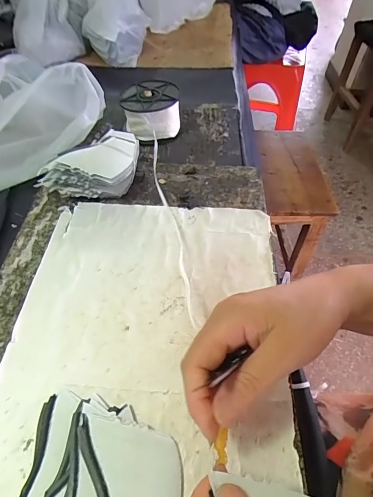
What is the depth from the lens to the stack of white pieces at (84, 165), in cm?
44.2
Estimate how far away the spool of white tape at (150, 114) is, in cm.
52.8
